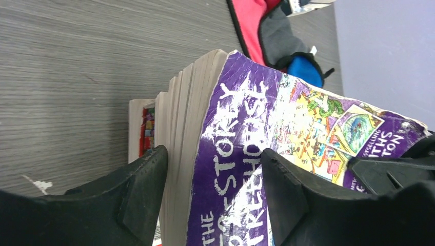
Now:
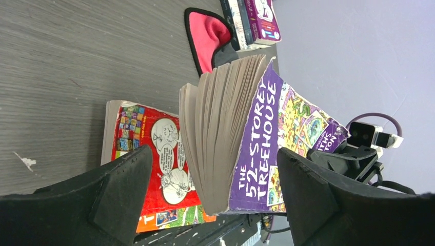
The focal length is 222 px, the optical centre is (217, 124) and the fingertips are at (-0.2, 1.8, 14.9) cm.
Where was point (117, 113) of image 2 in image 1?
[141, 117]
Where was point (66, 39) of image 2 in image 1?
[74, 23]
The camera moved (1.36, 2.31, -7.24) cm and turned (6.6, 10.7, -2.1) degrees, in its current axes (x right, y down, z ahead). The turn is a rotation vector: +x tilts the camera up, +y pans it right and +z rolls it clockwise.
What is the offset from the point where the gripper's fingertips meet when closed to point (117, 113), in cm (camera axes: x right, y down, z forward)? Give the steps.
In image 1: (141, 117)
Lens distortion: small
Without the rotation = (141, 117) rotated by (-6.6, -10.7, 2.1) degrees = (90, 139)
Parallax in x = 90 − 117 = -27 px
Pixels from centre = 90 − 217 = -127 px
Depth = (focal length × move right − pixels from centre × move ahead) / parallax = (222 × 1.36 − (-127) × (-7.24)) / (-27) = (301.92 − 919.48) / (-27) = -617.56 / (-27) = 22.9 cm
Right of the camera = (x − centre x) × depth / focal length = (117 − 217) × 22.9 / 222 = -10.3 cm
Down from the camera = (y − centre y) × depth / focal length = (113 − 124) × 22.9 / 222 = -1.1 cm
Offset = (right, down, depth) − fingertips = (-10.3, -1.1, 22.9) − (-0.2, 1.8, 14.9) = (-10.1, -2.9, 8.0) cm
Between the fingers? no
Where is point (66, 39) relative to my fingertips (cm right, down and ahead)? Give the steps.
In image 1: (74, 23)
Lens distortion: small
Without the rotation = (74, 23) rotated by (-6.6, -10.7, 2.1) degrees = (20, 34)
Parallax in x = 20 − 66 = -46 px
Pixels from centre = 20 − 217 = -197 px
Depth = (focal length × move right − pixels from centre × move ahead) / parallax = (222 × 1.36 − (-197) × (-7.24)) / (-46) = (301.92 − 1426.28) / (-46) = -1124.36 / (-46) = 24.4 cm
Right of the camera ≈ -16.8 cm
Down from the camera ≈ -9.4 cm
Offset = (right, down, depth) − fingertips = (-16.8, -9.4, 24.4) − (-0.2, 1.8, 14.9) = (-16.6, -11.2, 9.5) cm
Between the fingers? no
